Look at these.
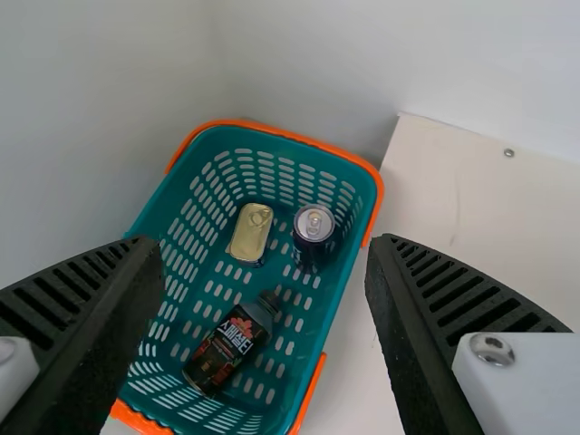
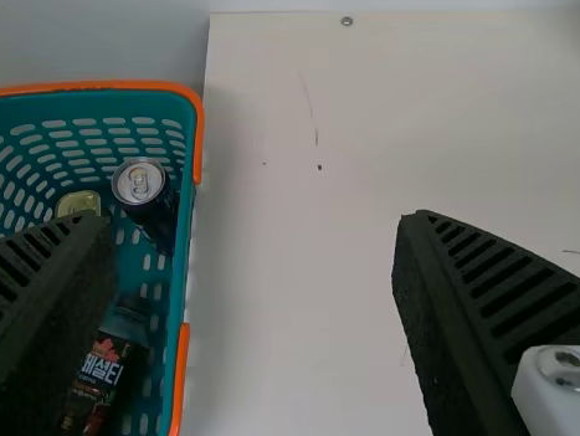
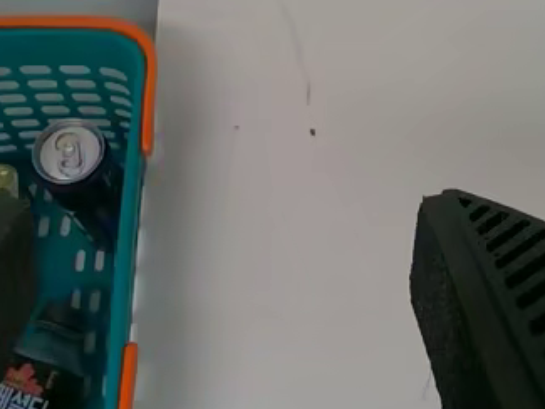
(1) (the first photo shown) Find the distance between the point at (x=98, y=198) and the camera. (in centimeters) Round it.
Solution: 48
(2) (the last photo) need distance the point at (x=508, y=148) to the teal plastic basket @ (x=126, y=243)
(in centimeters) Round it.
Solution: 29
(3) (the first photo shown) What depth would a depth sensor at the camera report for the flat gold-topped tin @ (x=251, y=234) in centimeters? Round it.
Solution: 57
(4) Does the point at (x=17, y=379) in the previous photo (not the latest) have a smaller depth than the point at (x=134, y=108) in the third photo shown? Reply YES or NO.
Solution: YES
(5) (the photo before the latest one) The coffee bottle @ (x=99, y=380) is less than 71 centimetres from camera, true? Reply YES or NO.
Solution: YES
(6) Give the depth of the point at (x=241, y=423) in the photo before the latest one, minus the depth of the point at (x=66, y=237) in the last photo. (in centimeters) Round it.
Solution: -21
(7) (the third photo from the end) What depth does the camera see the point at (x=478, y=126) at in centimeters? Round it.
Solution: 53
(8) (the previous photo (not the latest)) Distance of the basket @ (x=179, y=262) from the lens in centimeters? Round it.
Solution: 39
